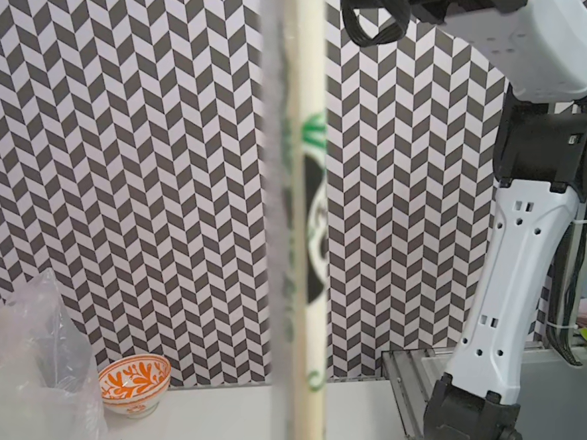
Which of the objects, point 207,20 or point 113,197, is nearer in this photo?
point 207,20

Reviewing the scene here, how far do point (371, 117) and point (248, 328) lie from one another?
1.155 ft

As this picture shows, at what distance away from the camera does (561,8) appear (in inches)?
12.33

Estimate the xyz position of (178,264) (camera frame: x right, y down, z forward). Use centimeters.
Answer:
(-17.6, 7.0, 68.2)

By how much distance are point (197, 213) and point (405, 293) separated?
0.339 metres

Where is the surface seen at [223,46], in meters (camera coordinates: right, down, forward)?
(-0.087, -0.201, 0.606)

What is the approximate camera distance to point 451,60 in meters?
0.616

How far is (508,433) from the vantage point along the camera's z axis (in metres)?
0.374

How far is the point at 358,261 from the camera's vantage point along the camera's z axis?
2.234 ft

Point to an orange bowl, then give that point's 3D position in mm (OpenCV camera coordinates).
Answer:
(135,377), at (-241, 230, 649)

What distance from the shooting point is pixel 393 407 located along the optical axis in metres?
0.606

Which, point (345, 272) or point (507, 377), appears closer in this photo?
point (507, 377)

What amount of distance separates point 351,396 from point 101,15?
58.2 centimetres

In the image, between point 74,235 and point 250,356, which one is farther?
point 250,356

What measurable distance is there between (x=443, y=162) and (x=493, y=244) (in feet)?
0.839

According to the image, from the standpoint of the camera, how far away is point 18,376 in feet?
1.100

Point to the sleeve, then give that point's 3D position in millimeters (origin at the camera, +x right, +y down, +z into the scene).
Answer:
(299, 213), at (1, 0, 58)

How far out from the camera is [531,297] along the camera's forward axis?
391mm

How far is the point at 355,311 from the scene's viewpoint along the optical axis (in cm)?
70.1
